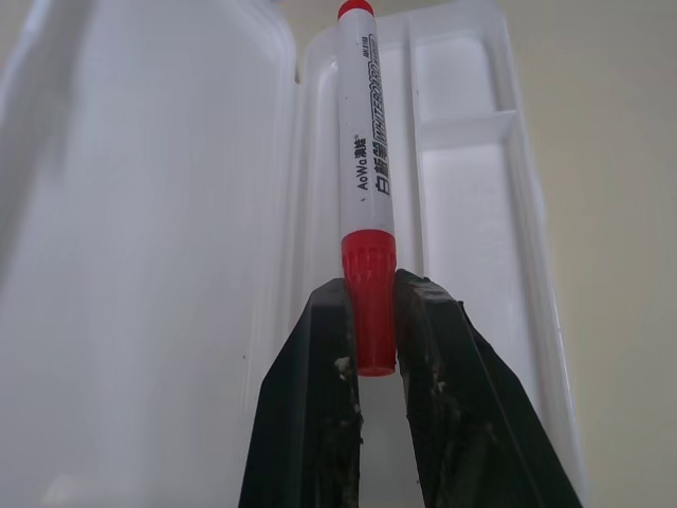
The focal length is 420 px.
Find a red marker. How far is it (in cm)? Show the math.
Location: (364, 192)
Endpoints: (339, 188), (389, 187)
Span in the image = sqrt((389 - 339)^2 + (188 - 187)^2) = 50 px
Real span: about 1.3 cm
Distance from the camera = focal length * real span / span in the image = 420 * 1.3 / 50 = 10.9 cm
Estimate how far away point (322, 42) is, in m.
0.201
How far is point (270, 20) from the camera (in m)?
0.188
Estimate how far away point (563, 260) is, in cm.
14.4
